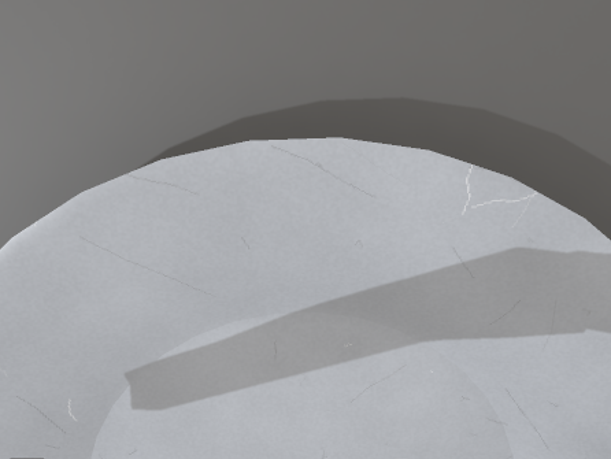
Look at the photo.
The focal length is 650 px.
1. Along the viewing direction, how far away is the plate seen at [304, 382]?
About 13.8 centimetres.
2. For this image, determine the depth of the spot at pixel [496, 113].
About 12.8 centimetres.
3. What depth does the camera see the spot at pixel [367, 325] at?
About 13.5 centimetres.
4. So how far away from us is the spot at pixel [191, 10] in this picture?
About 11.9 centimetres.
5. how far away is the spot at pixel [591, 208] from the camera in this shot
About 13.4 centimetres.
